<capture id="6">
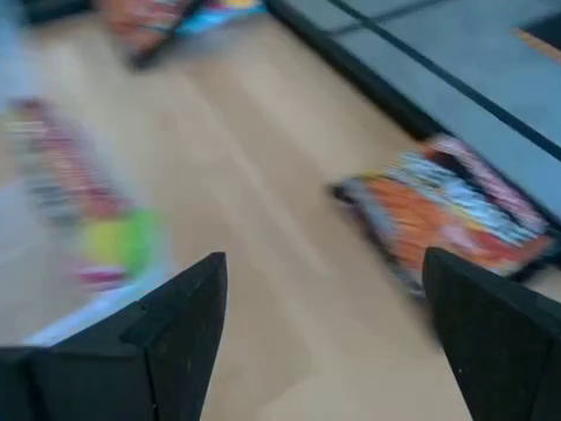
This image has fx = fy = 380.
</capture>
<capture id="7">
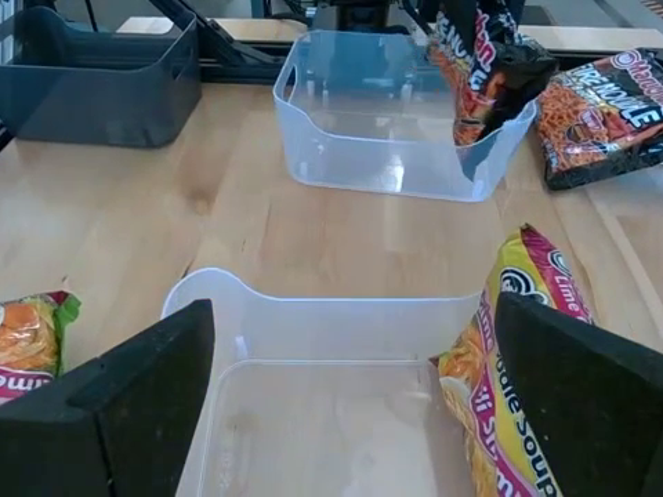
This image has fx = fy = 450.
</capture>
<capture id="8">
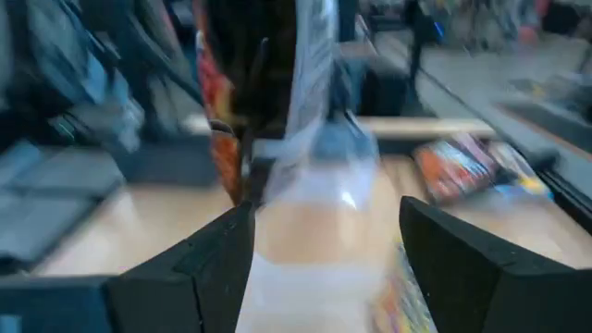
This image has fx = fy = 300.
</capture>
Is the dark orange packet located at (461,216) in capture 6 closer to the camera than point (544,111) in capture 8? yep
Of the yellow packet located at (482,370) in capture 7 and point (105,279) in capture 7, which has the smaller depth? the yellow packet located at (482,370) in capture 7
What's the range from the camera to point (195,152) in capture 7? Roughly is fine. approx. 0.43 meters
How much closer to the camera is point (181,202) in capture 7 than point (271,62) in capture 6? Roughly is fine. 0.06 meters
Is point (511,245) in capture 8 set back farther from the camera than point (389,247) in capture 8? nope
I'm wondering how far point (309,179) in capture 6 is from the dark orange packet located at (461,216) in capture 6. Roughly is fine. approx. 0.13 meters
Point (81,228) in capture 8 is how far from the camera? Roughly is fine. approx. 0.44 meters
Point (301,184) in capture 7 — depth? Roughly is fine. approx. 0.40 meters
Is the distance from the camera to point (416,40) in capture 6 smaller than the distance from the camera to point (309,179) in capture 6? nope
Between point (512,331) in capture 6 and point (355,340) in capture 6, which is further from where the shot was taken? point (355,340) in capture 6
